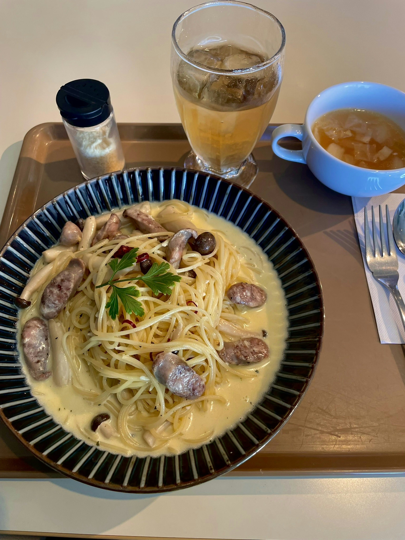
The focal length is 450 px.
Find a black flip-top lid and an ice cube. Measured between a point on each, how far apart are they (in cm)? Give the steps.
Black flip-top lid: at (84, 102), depth ≈ 33.5 cm
Ice cube: at (223, 90), depth ≈ 32.9 cm
Difference in the image plane ≈ 10.5 cm
Depth difference = 33.5 - 32.9 = 0.6 cm
Straight-line distance = √(difference in the image plane² + depth difference²) = √(10.5² + 0.6²) = 10.5 cm
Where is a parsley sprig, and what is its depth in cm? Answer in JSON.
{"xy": [131, 291], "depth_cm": 30.2}
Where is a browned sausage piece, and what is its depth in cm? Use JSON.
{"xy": [36, 347], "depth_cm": 31.1}
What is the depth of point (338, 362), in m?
0.33
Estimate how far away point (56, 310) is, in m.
0.33
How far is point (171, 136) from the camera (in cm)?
44.3
